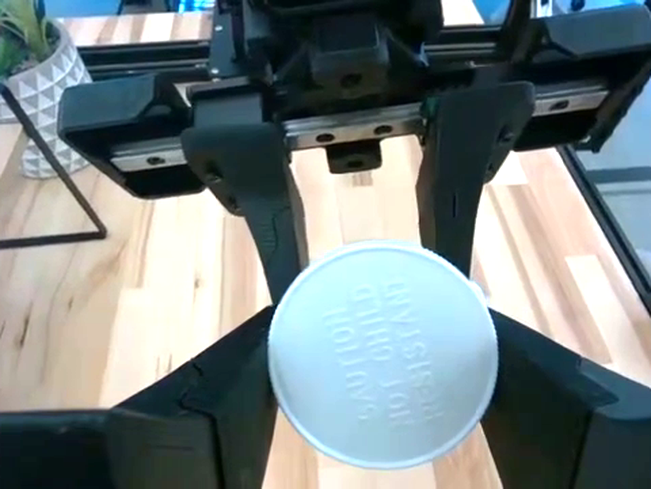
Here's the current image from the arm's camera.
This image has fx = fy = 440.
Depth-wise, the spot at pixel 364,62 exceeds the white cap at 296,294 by 4.4 centimeters.
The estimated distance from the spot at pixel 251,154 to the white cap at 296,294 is 5.8 centimeters.
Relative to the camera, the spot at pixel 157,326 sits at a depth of 39.8 centimeters.
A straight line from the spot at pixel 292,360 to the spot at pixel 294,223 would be 5.6 centimeters long.
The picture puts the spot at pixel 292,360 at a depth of 8.6 centimeters.
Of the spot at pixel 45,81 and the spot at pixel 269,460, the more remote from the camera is the spot at pixel 45,81.
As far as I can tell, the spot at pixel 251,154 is 12.8 centimeters from the camera.
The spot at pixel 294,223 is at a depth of 13.4 centimeters.
